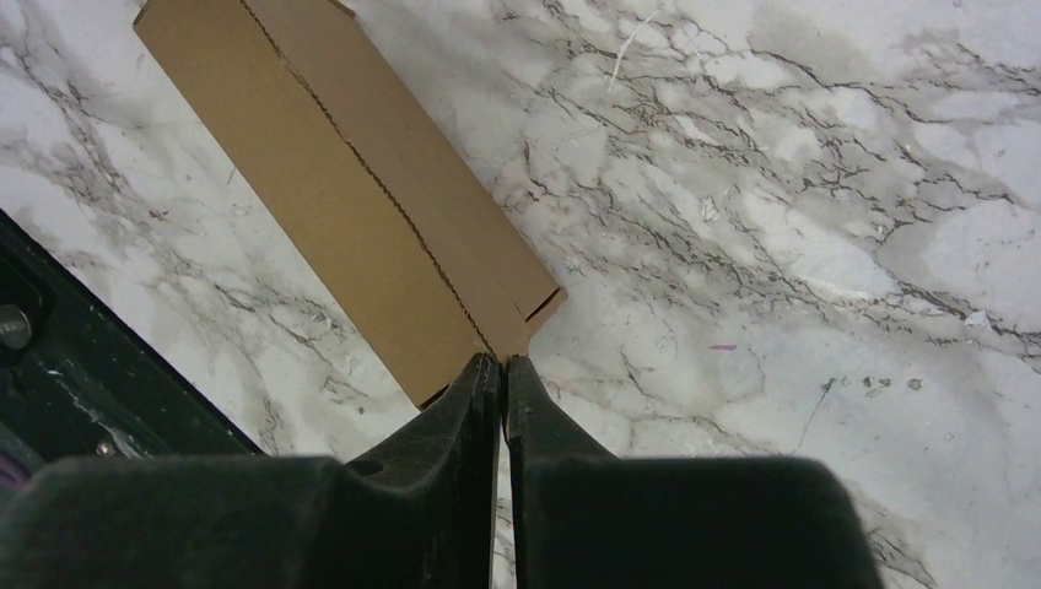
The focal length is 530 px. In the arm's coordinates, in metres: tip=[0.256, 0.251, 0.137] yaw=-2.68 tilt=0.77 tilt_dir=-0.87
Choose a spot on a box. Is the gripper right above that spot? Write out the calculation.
Box: pixel (424, 263)
Where the gripper would land: (571, 304)
Error right in the image ≈ -0.034 m
Error up in the image ≈ 0.027 m
Image right, in the arm's axes = (cos(yaw), sin(yaw)) = (cos(-2.68), sin(-2.68)) = (-0.895, -0.445)
Image up, in the arm's axes = (-sin(yaw), cos(yaw)) = (0.445, -0.895)
Move = error right × image right + error up × image up = -0.034 × (-0.895, -0.445) + 0.027 × (0.445, -0.895) = (0.042, -0.009) m
Goal = tip + move = (0.256, 0.251) + (0.042, -0.009) = (0.298, 0.242) m
Length of the move = √(0.042² + (-0.009)²) = 0.043 m
Lined up (within 0.02 m)? 0.043 ≥ 0.02, so no
